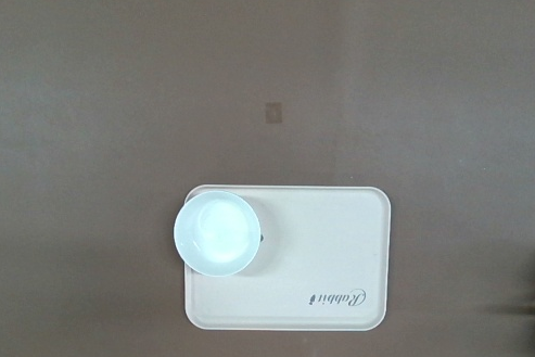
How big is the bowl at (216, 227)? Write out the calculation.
Actual size: about 12.0 cm
Opposite edges: (217, 191), (217, 276)
Apparent size = 276 - 191 = 85 px
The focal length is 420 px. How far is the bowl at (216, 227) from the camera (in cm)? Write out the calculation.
Distance from the camera = focal length * actual size / apparent size = 420 * 12.0 / 85 = 59.3 cm
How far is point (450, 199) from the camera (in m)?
0.629
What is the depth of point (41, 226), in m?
0.630
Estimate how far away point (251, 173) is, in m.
0.622
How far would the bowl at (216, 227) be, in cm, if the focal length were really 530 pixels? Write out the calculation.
Distance from the camera = focal length * actual size / apparent size = 530 * 12.0 / 85 = 74.8 cm
